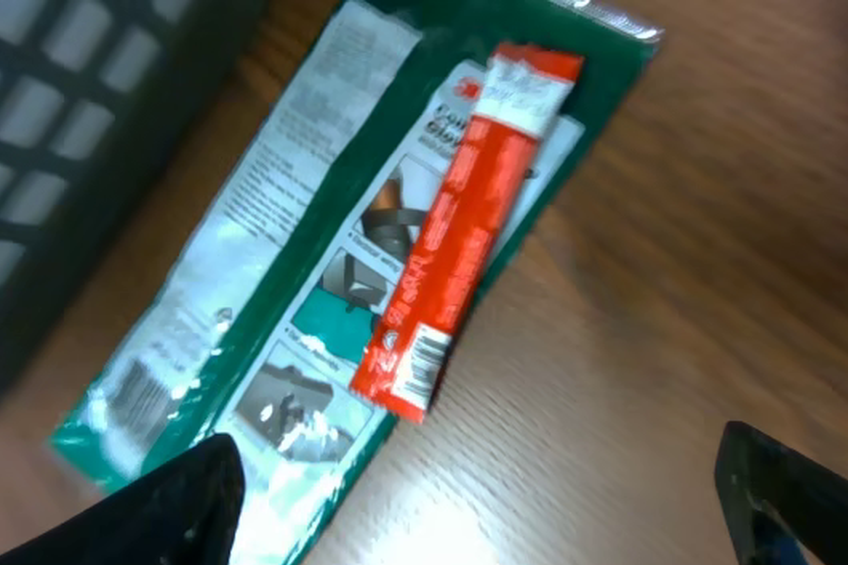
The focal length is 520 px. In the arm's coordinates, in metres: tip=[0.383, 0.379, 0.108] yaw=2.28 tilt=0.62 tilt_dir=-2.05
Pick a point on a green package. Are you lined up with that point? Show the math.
Green package: pixel (234, 362)
Spot straight below the gripper: (545, 415)
Offset right in the picture ≈ -0.133 m
Offset up in the picture ≈ 0.020 m
Picture right, in the arm's axes = (cos(yaw), sin(yaw)) = (cos(2.28), sin(2.28)) = (-0.651, 0.759)
Picture up, in the arm's axes = (-sin(yaw), cos(yaw)) = (-0.759, -0.651)
Move = offset right × picture right + offset up × picture up = -0.133 × (-0.651, 0.759) + 0.020 × (-0.759, -0.651) = (0.071, -0.114) m
Target = tip + move = (0.383, 0.379) + (0.071, -0.114) = (0.454, 0.265) m
Length of the move = √(0.071² + (-0.114)²) = 0.134 m
Lined up (within 0.02 m)? 0.134 ≥ 0.02, so no
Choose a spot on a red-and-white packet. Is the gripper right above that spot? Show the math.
Red-and-white packet: pixel (532, 72)
Spot straight below the gripper: (545, 415)
Offset right in the picture ≈ 0.000 m
Offset up in the picture ≈ 0.132 m
Picture right, in the arm's axes = (cos(yaw), sin(yaw)) = (cos(2.28), sin(2.28)) = (-0.651, 0.759)
Picture up, in the arm's axes = (-sin(yaw), cos(yaw)) = (-0.759, -0.651)
Move = offset right × picture right + offset up × picture up = 0.000 × (-0.651, 0.759) + 0.132 × (-0.759, -0.651) = (-0.100, -0.086) m
Target = tip + move = (0.383, 0.379) + (-0.100, -0.086) = (0.283, 0.293) m
Length of the move = √((-0.100)² + (-0.086)²) = 0.132 m
Lined up (within 0.02 m)? 0.132 ≥ 0.02, so no
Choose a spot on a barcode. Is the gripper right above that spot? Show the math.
Barcode: pixel (432, 341)
Spot straight below the gripper: (545, 415)
Offset right in the picture ≈ -0.042 m
Offset up in the picture ≈ 0.029 m
Picture right, in the arm's axes = (cos(yaw), sin(yaw)) = (cos(2.28), sin(2.28)) = (-0.651, 0.759)
Picture up, in the arm's axes = (-sin(yaw), cos(yaw)) = (-0.759, -0.651)
Move = offset right × picture right + offset up × picture up = -0.042 × (-0.651, 0.759) + 0.029 × (-0.759, -0.651) = (0.005, -0.051) m
Target = tip + move = (0.383, 0.379) + (0.005, -0.051) = (0.388, 0.328) m
Length of the move = √(0.005² + (-0.051)²) = 0.051 m
Lined up (within 0.02 m)? 0.051 ≥ 0.02, so no
